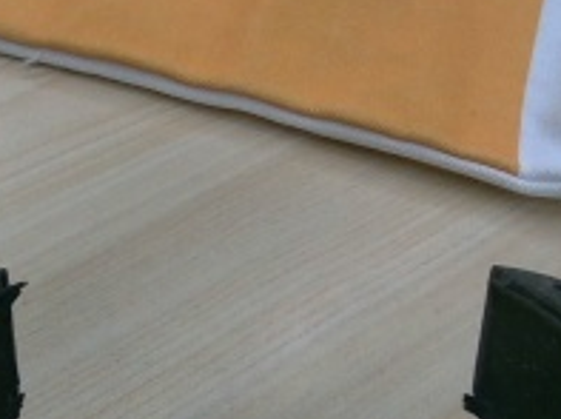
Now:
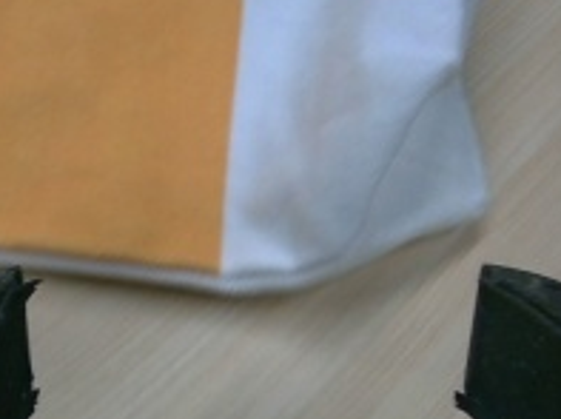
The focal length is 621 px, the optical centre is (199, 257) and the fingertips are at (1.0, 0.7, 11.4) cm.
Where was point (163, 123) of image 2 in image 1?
[465, 30]
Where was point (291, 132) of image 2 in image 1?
out of view
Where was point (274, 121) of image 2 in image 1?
out of view
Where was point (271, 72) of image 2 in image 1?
out of view
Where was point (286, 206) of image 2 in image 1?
out of view
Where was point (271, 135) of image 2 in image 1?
out of view
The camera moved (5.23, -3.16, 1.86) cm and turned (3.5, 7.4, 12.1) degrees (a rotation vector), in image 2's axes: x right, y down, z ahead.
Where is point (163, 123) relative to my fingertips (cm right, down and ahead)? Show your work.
In image 1: (465, 30)
Lens distortion: small
With the camera's turn undone = (465, 30) rotated by (-3.5, -7.4, -12.1) degrees = (325, 41)
Shift in x = 325 − 163 = 162 px
Pixels from centre = 325 − 199 = 126 px
Depth = (focal length × move right − pixels from centre × move ahead) / shift = (621 × 5.23 − 126 × 1.86) / 162 = (3247.83 − 234.36) / 162 = 3013.47 / 162 = 18.6 cm
Right of the camera = (x − centre x) × depth / focal length = (163 − 199) × 18.6 / 621 = -1.1 cm
Down from the camera = (y − centre y) × depth / focal length = (123 − 257) × 18.6 / 621 = -4.0 cm
From the fingertips = (right, down, depth) − fingertips = (-1.1, -4.0, 18.6) − (1.0, 0.7, 11.4) = (-2.1, -4.7, 7.2) cm
Is that point where the fingertips would close? no
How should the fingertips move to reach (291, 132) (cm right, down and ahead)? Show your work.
In image 1: out of view, so can't triangulate
Depth by eye ≈ 18.3 cm
Right of the camera = (x − centre x) × depth / focal length = (291 − 199) × 18.3 / 621 = 2.7 cm
Down from the camera = (y − centre y) × depth / focal length = (132 − 257) × 18.3 / 621 = -3.7 cm
From the fingertips = (right, down, depth) − fingertips = (2.7, -3.7, 18.3) − (1.0, 0.7, 11.4) = (1.7, -4.4, 6.9) cm
Is that point where the fingertips would close? no
